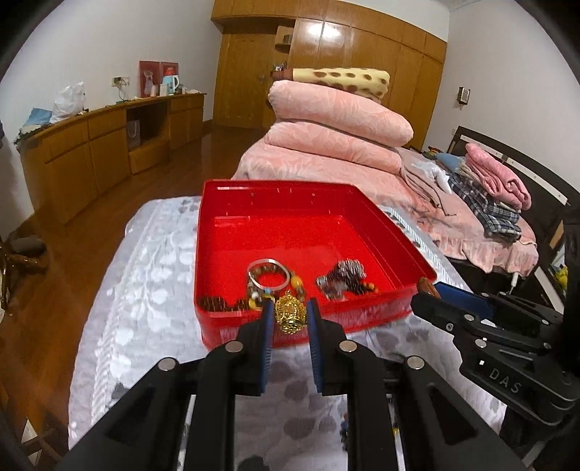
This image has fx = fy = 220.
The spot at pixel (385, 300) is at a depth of 0.189 metres.
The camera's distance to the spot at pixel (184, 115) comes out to 1.878 metres.
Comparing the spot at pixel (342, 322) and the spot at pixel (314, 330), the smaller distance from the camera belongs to the spot at pixel (314, 330).
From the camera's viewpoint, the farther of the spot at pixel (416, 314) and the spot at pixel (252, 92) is the spot at pixel (252, 92).
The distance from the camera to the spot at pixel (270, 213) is 0.363 metres.
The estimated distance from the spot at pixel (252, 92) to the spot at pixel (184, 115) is 1.688 metres.
